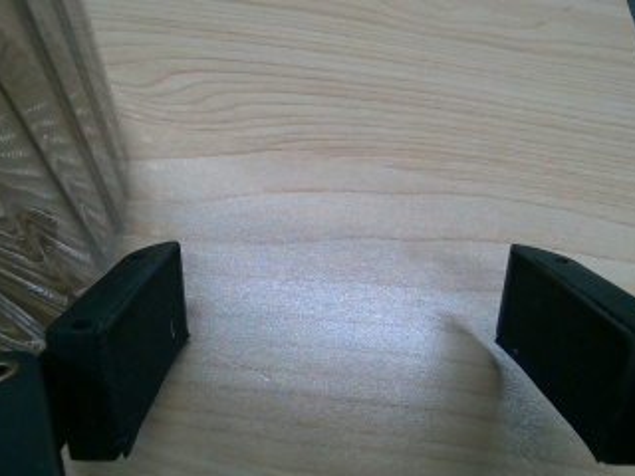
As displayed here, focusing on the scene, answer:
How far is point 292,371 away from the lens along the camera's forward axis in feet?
0.330

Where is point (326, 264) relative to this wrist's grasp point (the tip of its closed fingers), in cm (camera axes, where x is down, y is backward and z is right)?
(0.1, -0.3, -0.3)

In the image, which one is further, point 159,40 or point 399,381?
point 159,40

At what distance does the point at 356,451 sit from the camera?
0.307 ft

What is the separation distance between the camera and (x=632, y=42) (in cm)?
18.4

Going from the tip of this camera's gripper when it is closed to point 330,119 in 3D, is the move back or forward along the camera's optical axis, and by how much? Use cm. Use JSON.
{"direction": "forward", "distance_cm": 3.1}

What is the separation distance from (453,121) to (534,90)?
0.040 meters

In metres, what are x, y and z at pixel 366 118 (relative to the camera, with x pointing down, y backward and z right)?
(-0.040, -0.146, 0.016)

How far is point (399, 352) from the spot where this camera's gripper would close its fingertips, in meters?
0.027

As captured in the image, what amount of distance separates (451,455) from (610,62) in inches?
6.62

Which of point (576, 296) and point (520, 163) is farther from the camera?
point (520, 163)

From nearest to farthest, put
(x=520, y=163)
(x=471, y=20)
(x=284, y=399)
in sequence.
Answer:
(x=284, y=399), (x=520, y=163), (x=471, y=20)

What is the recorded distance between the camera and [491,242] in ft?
0.411

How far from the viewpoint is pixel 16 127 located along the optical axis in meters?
0.064

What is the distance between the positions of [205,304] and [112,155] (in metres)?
0.042

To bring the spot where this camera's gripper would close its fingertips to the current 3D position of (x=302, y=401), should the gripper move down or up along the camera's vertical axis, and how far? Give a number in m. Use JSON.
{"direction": "down", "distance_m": 0.031}

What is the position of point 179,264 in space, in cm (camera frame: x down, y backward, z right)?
(0.5, -8.6, -2.8)

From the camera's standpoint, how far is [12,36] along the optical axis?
0.060 m

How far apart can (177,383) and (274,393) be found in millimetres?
22

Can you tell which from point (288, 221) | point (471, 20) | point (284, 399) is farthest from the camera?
point (471, 20)

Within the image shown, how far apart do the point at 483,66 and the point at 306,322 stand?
0.124 meters

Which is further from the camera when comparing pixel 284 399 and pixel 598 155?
pixel 598 155

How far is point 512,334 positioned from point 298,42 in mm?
128

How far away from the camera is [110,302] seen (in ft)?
0.212

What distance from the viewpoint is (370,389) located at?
0.101 meters

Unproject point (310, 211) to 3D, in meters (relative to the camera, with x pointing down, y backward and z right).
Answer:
(-0.008, -0.124, -0.002)

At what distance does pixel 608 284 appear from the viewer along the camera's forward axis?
7.4cm
